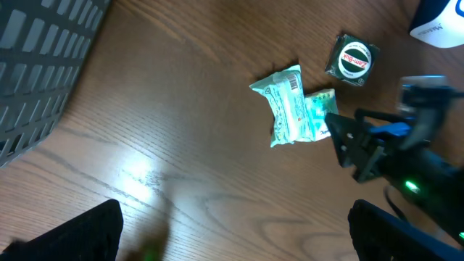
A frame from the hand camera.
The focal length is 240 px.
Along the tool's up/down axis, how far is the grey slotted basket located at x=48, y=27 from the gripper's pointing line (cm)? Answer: up: 6.4
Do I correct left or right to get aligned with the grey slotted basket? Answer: left
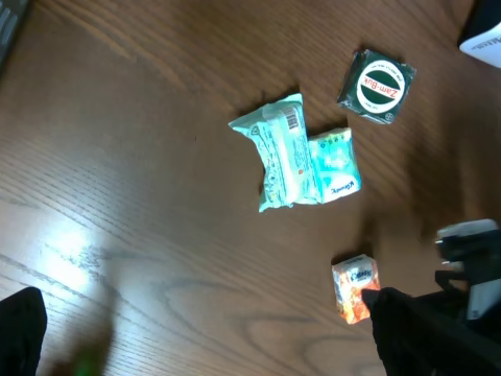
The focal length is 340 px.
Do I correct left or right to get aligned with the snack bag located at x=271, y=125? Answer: right
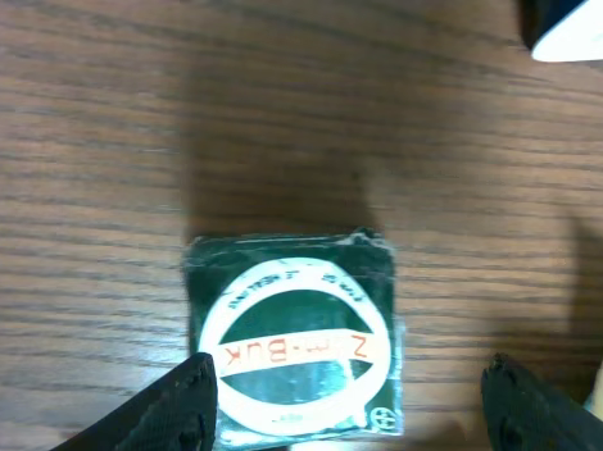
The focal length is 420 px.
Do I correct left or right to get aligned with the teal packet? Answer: left
